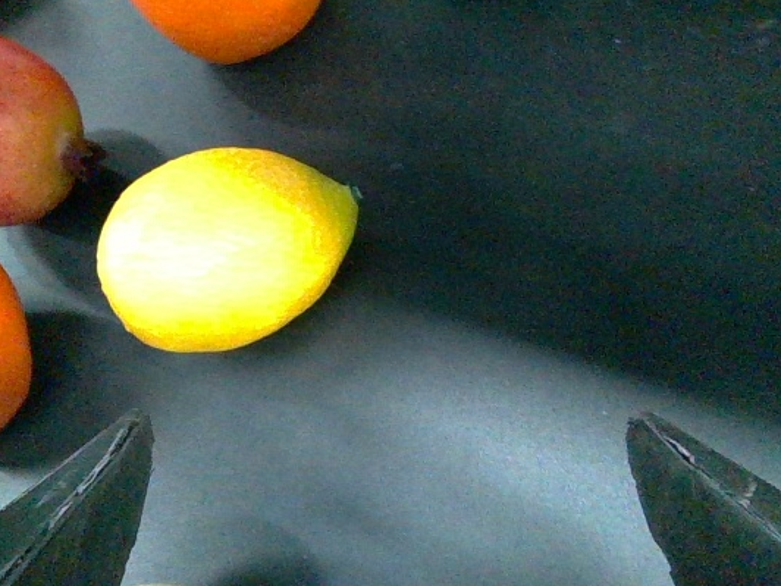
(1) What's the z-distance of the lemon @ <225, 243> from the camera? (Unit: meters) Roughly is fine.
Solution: 0.17 m.
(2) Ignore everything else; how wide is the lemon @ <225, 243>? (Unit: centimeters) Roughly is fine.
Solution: 7 cm.
